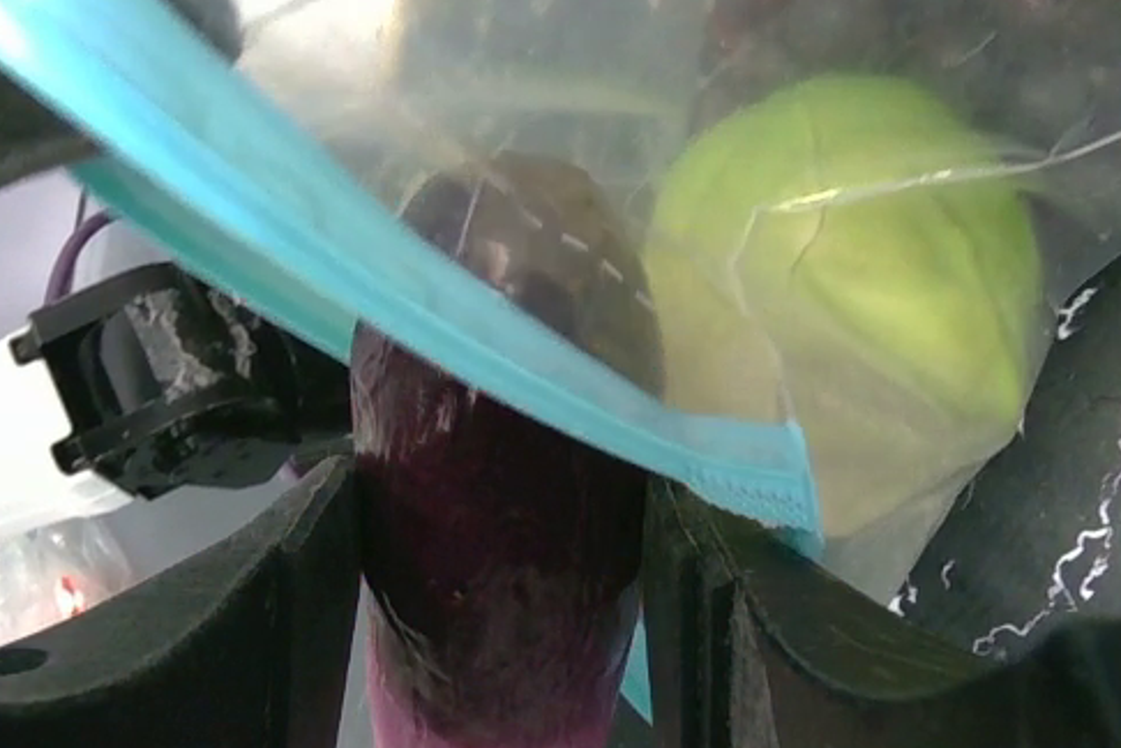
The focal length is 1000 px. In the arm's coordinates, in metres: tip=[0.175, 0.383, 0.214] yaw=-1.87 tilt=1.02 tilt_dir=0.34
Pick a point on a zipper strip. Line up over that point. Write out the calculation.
Zipper strip: at (347, 250)
Where the gripper would land: (506, 478)
Error right in the image ≈ 0.023 m (measured in the arm's xy plane; from this camera angle, the point appears left of the landing spot)
Error up in the image ≈ 0.034 m
Image right, in the arm's axes = (cos(yaw), sin(yaw)) = (cos(-1.87), sin(-1.87)) = (-0.295, -0.956)
Image up, in the arm's axes = (-sin(yaw), cos(yaw)) = (0.956, -0.295)
Move = error right × image right + error up × image up = 0.023 × (-0.295, -0.956) + 0.034 × (0.956, -0.295) = (0.026, -0.032) m
Target = tip + move = (0.175, 0.383) + (0.026, -0.032) = (0.201, 0.351) m
Distance to move = √(0.026² + (-0.032)²) = 0.041 m
Already lined up (within 0.02 m)? 0.041 ≥ 0.02, so no
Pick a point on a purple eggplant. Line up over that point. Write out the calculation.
Purple eggplant: at (501, 564)
Where the gripper would land: (506, 478)
Error right in the image ≈ 0.014 m
Error up in the image ≈ -0.006 m
Image right, in the arm's axes = (cos(yaw), sin(yaw)) = (cos(-1.87), sin(-1.87)) = (-0.295, -0.956)
Image up, in the arm's axes = (-sin(yaw), cos(yaw)) = (0.956, -0.295)
Move = error right × image right + error up × image up = 0.014 × (-0.295, -0.956) + (-0.006) × (0.956, -0.295) = (-0.010, -0.012) m
Target = tip + move = (0.175, 0.383) + (-0.010, -0.012) = (0.165, 0.371) m
Distance to move = √((-0.010)² + (-0.012)²) = 0.016 m
Already lined up (within 0.02 m)? 0.016 < 0.02, so yes
